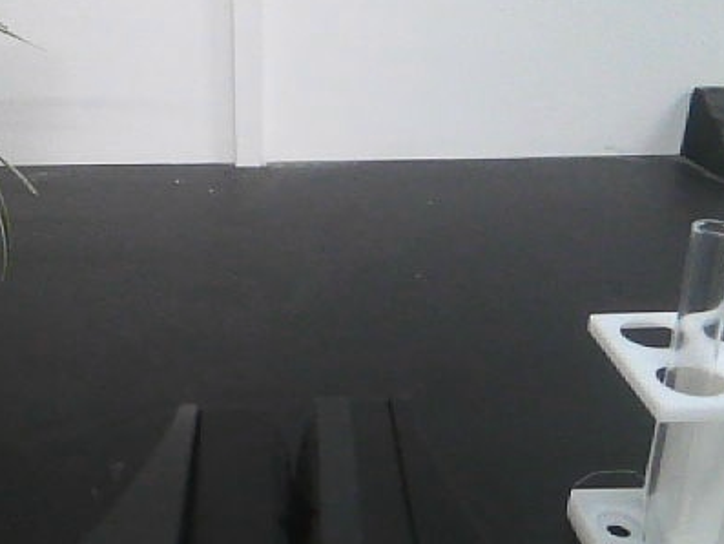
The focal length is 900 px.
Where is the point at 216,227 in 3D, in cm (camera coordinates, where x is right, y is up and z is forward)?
(-11.4, 3.5, 69.7)

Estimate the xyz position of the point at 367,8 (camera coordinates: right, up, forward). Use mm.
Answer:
(5, 241, 821)

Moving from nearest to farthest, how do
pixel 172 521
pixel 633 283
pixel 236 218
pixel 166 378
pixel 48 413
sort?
pixel 172 521, pixel 48 413, pixel 166 378, pixel 633 283, pixel 236 218

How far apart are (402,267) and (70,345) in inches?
9.49

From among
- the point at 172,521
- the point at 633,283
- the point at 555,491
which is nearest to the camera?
the point at 172,521

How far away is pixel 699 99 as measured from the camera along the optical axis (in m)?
0.899

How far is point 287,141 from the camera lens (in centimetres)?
86.0

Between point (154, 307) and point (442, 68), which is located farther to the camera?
point (442, 68)

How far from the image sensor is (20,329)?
53.3 centimetres

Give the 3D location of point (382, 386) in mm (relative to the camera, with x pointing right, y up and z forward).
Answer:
(11, -62, 493)

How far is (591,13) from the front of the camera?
0.858m

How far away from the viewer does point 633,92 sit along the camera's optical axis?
2.948 feet

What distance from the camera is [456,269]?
646 millimetres

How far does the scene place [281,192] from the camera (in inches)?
30.78

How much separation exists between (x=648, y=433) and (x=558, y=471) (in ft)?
0.202

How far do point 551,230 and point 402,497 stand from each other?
0.648 m

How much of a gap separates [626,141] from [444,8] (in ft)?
0.768

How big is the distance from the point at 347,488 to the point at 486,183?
0.746m

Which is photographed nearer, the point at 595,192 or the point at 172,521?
the point at 172,521

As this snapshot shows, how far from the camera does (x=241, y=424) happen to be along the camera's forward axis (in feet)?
0.360

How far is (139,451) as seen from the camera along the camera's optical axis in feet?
1.405

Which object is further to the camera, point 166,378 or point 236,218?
point 236,218

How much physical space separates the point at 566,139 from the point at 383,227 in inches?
11.22
